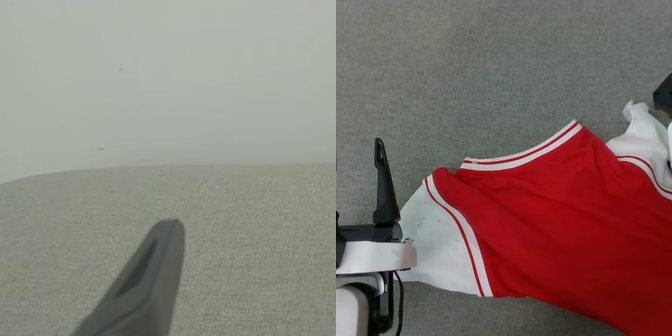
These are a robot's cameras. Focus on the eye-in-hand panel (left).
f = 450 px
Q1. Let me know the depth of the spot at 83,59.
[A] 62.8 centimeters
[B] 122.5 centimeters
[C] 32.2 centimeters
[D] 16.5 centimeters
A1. A

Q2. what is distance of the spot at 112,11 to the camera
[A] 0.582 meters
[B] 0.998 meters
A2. A

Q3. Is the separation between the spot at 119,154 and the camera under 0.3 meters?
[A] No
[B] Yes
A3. A

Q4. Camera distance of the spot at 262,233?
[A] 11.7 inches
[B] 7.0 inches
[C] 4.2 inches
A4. A

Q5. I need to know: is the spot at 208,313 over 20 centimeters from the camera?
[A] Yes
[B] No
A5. A

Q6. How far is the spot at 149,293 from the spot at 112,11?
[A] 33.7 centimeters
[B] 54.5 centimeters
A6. B

